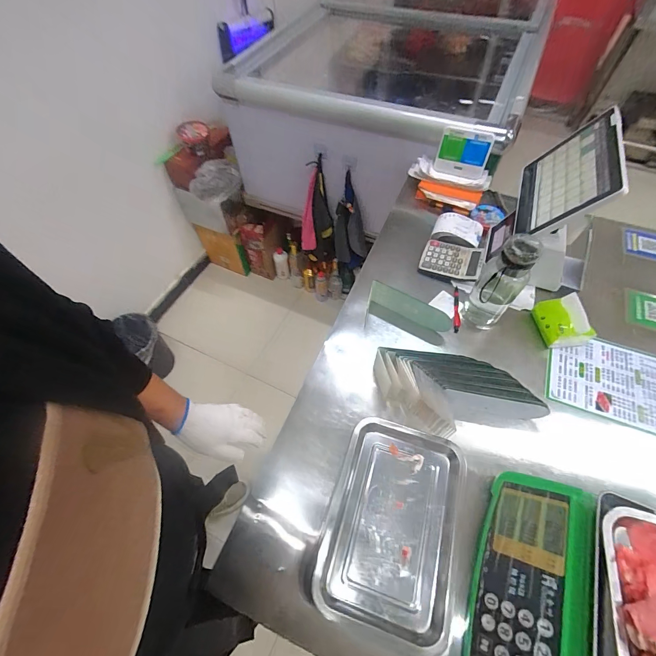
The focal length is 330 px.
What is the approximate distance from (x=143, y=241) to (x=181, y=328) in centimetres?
48.4

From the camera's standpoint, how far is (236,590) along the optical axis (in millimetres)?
527

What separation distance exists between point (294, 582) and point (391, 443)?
0.892ft

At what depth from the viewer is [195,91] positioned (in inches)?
48.32

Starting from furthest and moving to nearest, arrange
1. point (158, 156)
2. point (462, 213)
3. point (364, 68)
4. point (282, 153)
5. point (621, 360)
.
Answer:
point (364, 68)
point (158, 156)
point (282, 153)
point (462, 213)
point (621, 360)

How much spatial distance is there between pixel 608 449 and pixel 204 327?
174.6 centimetres

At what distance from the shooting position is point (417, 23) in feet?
4.742

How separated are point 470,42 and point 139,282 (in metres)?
1.963

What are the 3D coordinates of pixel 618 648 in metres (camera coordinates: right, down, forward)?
(0.348, 0.386, 0.405)

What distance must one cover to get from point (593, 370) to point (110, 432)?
877 millimetres

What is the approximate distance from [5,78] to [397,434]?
5.753 ft

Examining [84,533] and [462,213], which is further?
[462,213]

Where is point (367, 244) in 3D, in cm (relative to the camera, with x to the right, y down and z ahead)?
(16.4, -35.4, 140.2)

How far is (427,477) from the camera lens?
1.962 feet

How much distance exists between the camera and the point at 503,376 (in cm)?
63.3

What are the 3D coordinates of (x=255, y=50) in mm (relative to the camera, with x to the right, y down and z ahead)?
(-281, -1079, 1276)

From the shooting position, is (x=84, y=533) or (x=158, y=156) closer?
(x=84, y=533)

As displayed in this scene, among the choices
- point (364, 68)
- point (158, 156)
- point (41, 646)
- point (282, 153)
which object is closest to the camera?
point (41, 646)

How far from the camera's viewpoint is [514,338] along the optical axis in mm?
786

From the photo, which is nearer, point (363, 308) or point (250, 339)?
point (363, 308)

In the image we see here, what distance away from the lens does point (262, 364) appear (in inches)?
70.88

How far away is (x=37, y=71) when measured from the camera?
113.8 centimetres

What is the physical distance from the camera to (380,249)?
92.9 centimetres
